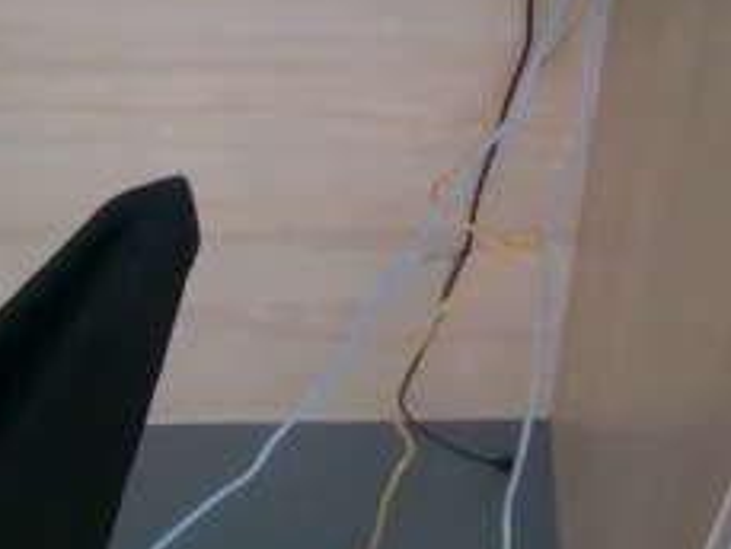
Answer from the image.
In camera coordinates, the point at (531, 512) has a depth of 1155 millimeters.
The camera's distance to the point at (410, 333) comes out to 1131 millimeters.
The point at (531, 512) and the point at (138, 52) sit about 642 millimeters from each other.
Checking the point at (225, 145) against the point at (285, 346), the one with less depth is the point at (225, 145).
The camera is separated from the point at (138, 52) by 885 millimeters.
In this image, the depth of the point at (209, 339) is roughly 1166 millimeters.
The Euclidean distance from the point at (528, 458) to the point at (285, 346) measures 305 millimeters.
